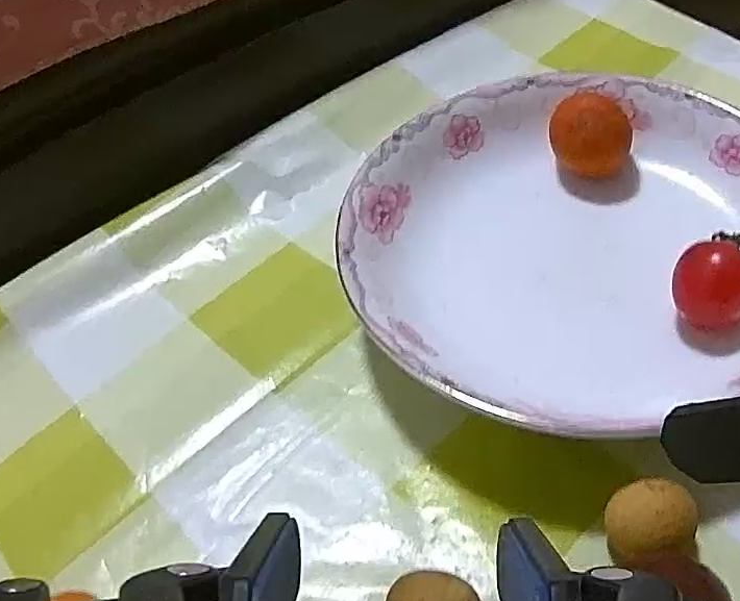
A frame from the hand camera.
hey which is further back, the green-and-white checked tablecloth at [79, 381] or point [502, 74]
Point [502, 74].
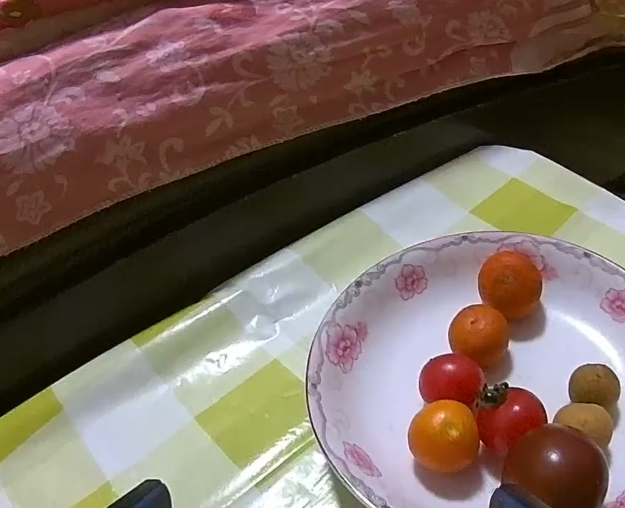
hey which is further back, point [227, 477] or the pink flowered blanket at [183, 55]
The pink flowered blanket at [183, 55].
